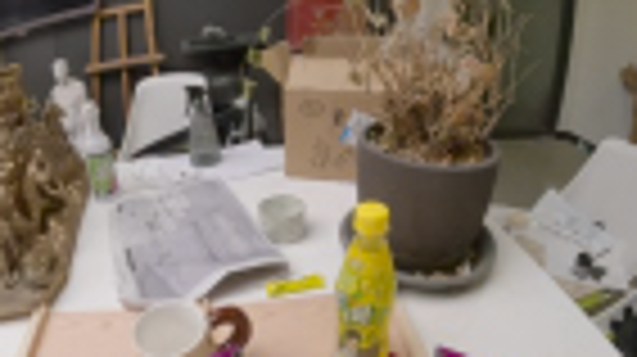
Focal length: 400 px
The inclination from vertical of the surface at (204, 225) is 86°.
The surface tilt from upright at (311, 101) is 1°.
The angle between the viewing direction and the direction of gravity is 64°.
